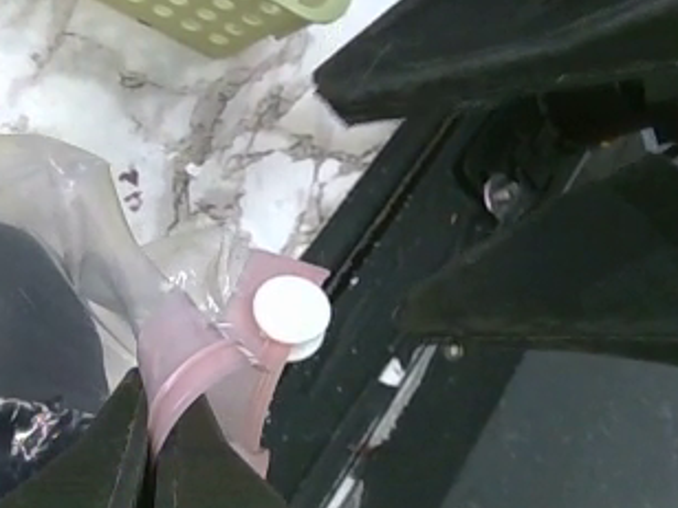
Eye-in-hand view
> Please tell me the depth of the spot at (529, 192) as seen from the camera.
A: 28 cm
B: 39 cm
C: 54 cm
C
> Work out whether the spot at (370, 157) or the spot at (150, 374) is the more distant one.
A: the spot at (370, 157)
B: the spot at (150, 374)
A
> How far is the spot at (676, 264) from where the picture was taken?
A: 33 cm
B: 20 cm
B
> From the camera's point of view, how much farther is the spot at (401, 467) than the spot at (419, 49)?
A: 9 cm
B: 17 cm
C: 32 cm
C
> Please report the distance between the lens and the spot at (551, 95).
A: 258 cm
B: 118 cm
C: 54 cm
C
